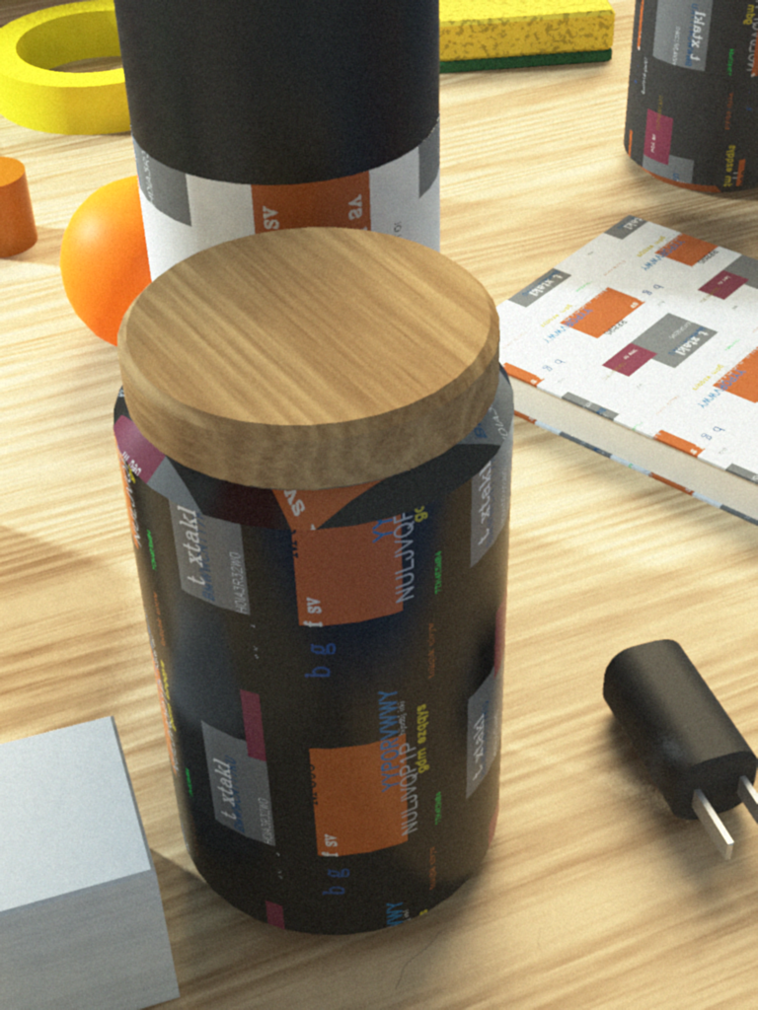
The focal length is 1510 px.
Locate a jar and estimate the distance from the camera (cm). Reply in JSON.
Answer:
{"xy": [323, 566], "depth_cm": 28.3}

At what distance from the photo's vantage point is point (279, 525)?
27.8cm

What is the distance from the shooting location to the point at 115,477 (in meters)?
0.505

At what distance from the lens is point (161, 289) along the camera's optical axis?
30.6 centimetres

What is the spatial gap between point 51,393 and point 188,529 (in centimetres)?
27.3

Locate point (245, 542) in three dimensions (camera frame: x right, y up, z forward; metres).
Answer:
(-0.025, -0.007, 0.282)

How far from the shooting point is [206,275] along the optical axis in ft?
1.016

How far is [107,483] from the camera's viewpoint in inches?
19.79

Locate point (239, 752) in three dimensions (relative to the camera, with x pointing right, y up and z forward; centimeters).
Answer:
(-3.0, -5.3, 32.3)

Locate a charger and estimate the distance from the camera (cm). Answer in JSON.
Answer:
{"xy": [682, 735], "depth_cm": 38.2}

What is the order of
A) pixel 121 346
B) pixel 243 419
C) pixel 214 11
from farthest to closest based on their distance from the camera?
pixel 214 11
pixel 121 346
pixel 243 419

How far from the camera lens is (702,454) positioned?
48.0cm

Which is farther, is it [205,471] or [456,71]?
[456,71]

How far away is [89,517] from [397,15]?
8.54 inches

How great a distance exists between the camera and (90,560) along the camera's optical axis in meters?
0.473

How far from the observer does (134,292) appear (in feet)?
1.712

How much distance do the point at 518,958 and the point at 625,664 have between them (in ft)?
0.279

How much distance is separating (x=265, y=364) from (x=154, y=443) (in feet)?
0.085

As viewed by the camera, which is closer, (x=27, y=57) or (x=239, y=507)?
(x=239, y=507)
